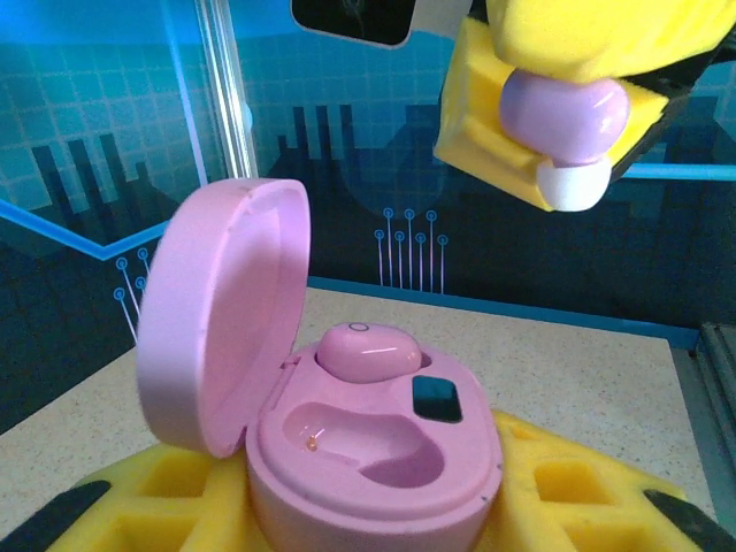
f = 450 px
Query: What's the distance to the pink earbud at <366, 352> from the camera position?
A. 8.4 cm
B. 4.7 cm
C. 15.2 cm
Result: A. 8.4 cm
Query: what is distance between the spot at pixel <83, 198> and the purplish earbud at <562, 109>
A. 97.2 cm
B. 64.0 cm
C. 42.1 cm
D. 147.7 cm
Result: B. 64.0 cm
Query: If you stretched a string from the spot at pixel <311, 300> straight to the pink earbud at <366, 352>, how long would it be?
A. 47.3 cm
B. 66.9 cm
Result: B. 66.9 cm
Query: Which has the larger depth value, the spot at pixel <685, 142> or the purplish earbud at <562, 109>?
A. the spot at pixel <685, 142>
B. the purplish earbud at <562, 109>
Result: A. the spot at pixel <685, 142>
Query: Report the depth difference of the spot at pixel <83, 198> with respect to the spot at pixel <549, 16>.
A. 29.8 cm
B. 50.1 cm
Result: B. 50.1 cm
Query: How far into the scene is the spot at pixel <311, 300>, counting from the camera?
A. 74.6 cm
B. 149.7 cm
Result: A. 74.6 cm
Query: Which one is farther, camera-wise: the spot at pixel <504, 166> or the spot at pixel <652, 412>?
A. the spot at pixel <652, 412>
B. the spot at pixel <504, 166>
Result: A. the spot at pixel <652, 412>
